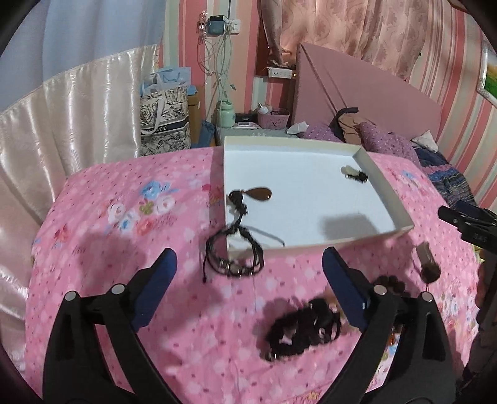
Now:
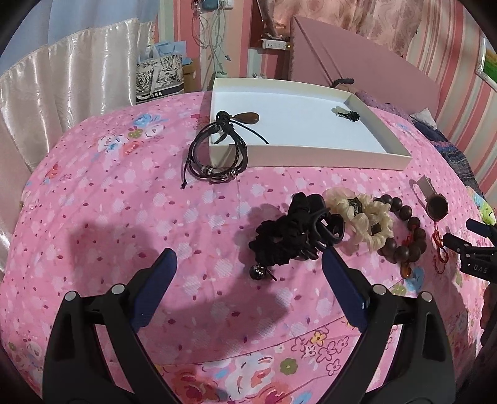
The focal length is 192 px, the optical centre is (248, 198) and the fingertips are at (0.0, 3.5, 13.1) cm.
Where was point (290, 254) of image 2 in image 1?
[297, 350]
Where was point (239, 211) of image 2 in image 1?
[255, 306]
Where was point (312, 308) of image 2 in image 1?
[310, 376]
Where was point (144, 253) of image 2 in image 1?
[177, 343]
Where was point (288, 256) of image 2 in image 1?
[295, 351]
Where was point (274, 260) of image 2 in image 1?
[284, 353]
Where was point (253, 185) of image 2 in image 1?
[267, 279]
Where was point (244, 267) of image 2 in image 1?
[260, 352]
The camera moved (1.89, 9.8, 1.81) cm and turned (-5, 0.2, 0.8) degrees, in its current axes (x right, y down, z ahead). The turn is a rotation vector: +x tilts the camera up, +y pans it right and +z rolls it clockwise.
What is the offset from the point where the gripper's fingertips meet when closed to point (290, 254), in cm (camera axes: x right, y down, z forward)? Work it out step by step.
In image 1: (297, 350)
Lens distortion: too large to triangulate
Depth by eye ≈ 14.0 cm
Right of the camera ≈ 3.2 cm
Down from the camera ≈ 4.3 cm
Offset = (right, down, depth) − fingertips = (3.2, 4.3, 14.0) − (0.0, 3.5, 13.1) = (3.2, 0.8, 0.9) cm
Between the fingers? maybe
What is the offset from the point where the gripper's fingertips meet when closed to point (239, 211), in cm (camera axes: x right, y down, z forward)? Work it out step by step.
In image 1: (255, 306)
Lens distortion: too large to triangulate
Depth by eye ≈ 19.8 cm
Right of the camera = (x − centre x) × depth ÷ focal length = (239 − 248) × 19.8 ÷ 192 = -0.9 cm
Down from the camera = (y − centre y) × depth ÷ focal length = (211 − 198) × 19.8 ÷ 192 = 1.3 cm
Offset = (right, down, depth) − fingertips = (-0.9, 1.3, 19.8) − (0.0, 3.5, 13.1) = (-0.9, -2.2, 6.7) cm
Between the fingers? no
